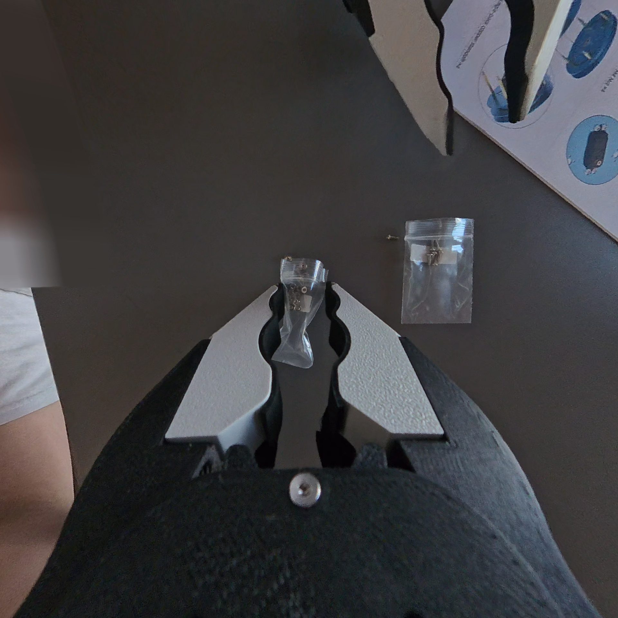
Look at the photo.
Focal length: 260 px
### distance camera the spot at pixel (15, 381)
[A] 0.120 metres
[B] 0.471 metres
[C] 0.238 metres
C

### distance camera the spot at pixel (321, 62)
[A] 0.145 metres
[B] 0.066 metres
A

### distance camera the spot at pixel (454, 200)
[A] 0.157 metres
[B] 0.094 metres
A

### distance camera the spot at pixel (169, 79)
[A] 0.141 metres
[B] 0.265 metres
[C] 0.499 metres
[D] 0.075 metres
A

